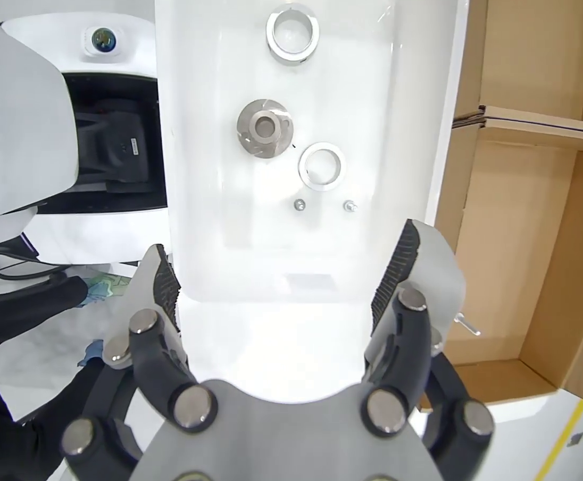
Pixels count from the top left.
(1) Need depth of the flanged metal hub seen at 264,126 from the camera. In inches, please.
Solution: 9.4in
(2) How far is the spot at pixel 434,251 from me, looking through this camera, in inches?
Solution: 3.8in
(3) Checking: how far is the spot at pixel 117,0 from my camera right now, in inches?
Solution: 28.2in
